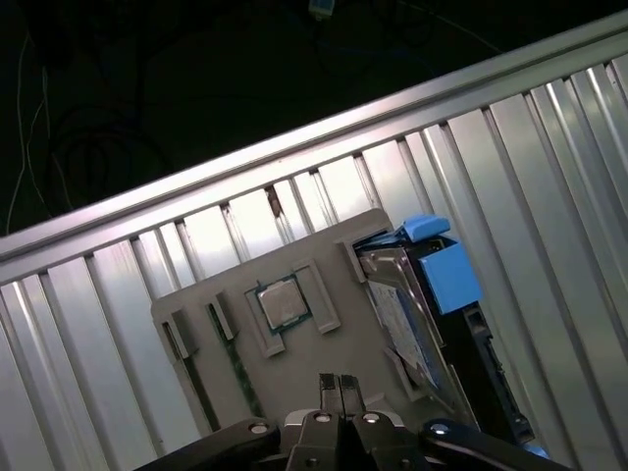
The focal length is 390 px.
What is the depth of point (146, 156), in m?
1.15
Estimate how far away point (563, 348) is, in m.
0.33
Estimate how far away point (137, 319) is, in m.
0.32
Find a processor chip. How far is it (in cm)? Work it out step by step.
Pixel: (280, 298)
Edges: (273, 283), (291, 323)
Size in pixels = sqrt((291 - 273)^2 + (323 - 283)^2) = 44 px
Physical size: about 3.5 cm
Distance = focal length * physical size / size in pixels = 390 * 3.5 / 44 = 31.0 cm
